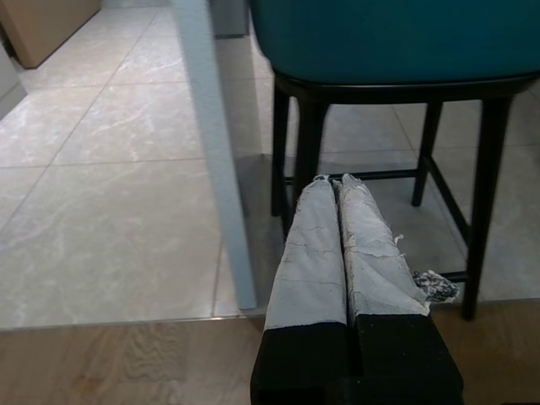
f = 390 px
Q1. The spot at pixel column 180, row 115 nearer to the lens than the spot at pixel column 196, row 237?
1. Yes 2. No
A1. 2. No

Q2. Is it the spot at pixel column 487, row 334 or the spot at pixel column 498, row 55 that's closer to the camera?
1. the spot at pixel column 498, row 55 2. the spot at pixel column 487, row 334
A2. 1. the spot at pixel column 498, row 55

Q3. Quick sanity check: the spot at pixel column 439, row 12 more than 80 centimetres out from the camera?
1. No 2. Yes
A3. 1. No

